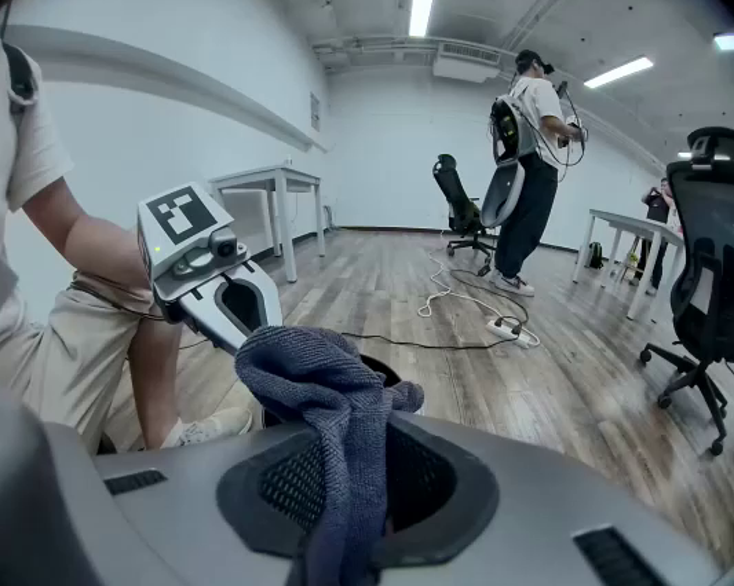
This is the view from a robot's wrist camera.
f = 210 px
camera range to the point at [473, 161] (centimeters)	317.5
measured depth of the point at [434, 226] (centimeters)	371.7
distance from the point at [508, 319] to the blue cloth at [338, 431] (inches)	44.2
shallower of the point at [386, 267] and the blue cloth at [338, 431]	blue cloth at [338, 431]
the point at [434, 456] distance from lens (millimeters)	62
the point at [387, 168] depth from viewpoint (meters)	3.436
